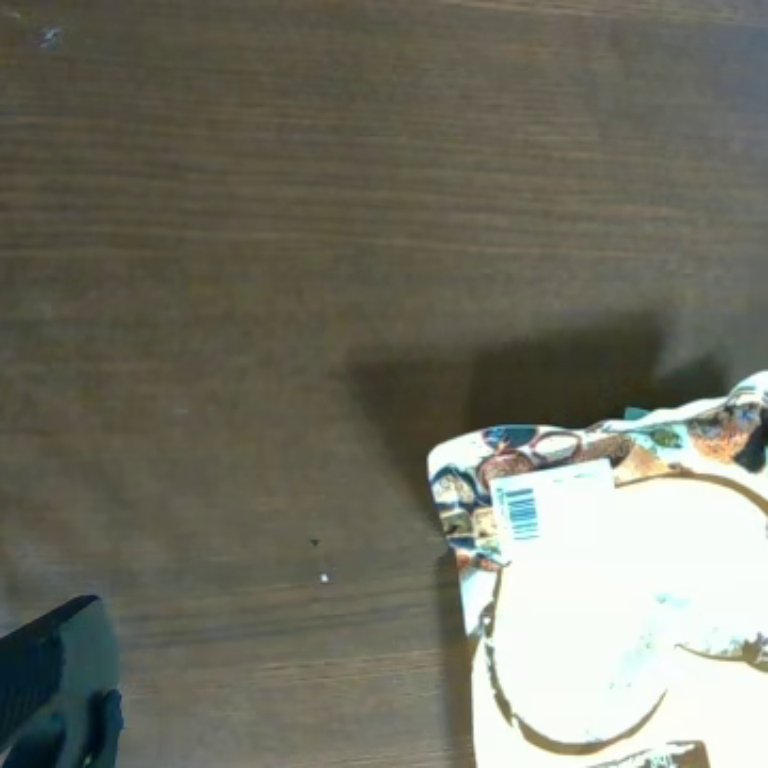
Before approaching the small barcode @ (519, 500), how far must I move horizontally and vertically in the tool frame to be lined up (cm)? 2.4 cm right and 8.9 cm down.
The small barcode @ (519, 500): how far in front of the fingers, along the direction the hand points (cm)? 15.8 cm.
